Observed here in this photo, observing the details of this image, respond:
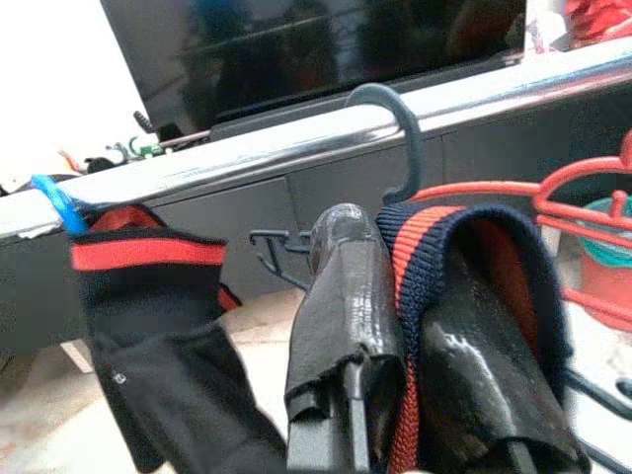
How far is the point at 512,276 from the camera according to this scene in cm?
7.2

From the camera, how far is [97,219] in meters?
0.223

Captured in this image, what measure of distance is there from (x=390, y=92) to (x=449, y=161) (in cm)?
74.6

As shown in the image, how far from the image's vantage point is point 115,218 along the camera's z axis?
227 millimetres

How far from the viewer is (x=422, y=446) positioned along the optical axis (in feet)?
0.203

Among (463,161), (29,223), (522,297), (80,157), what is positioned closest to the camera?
(522,297)

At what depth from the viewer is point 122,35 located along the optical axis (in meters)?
0.940

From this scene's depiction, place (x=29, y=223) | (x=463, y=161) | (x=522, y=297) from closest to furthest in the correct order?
(x=522, y=297), (x=29, y=223), (x=463, y=161)

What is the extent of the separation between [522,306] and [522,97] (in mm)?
166

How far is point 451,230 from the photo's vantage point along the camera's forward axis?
6.4 cm

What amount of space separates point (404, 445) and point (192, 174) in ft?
0.545

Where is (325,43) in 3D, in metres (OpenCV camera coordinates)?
(0.021, -0.456, 0.993)

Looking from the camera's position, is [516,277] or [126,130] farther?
[126,130]

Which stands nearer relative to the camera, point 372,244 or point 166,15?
point 372,244

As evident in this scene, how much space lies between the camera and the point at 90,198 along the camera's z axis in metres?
0.203

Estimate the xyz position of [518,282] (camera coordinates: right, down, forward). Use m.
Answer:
(0.036, 0.010, 0.071)

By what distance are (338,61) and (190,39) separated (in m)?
0.364

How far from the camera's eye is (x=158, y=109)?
1.019m

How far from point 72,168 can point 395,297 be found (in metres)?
1.303

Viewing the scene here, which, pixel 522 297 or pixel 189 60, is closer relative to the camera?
pixel 522 297

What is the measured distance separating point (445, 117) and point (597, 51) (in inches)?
3.14

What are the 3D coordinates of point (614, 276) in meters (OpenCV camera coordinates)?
(0.667, 0.110, 0.891)

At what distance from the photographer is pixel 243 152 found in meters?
0.192
